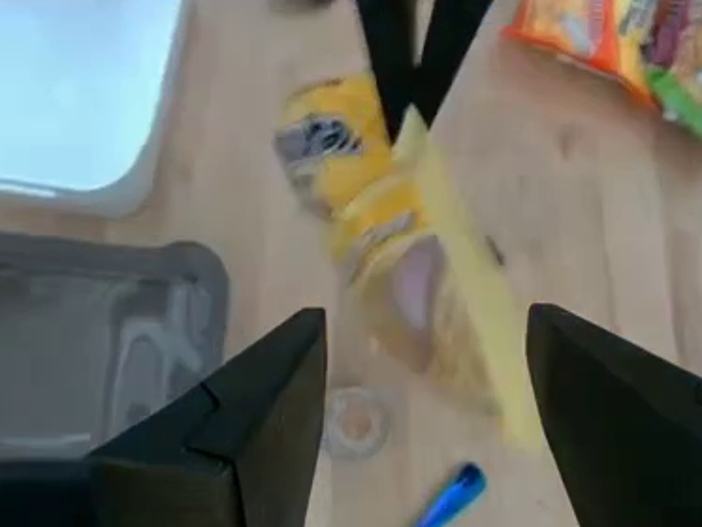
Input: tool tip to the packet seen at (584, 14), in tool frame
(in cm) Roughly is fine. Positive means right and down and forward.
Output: [+14, -4, +36]
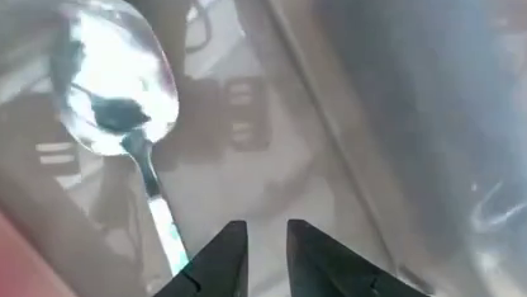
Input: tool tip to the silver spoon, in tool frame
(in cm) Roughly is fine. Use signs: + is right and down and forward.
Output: [-5, -4, +3]
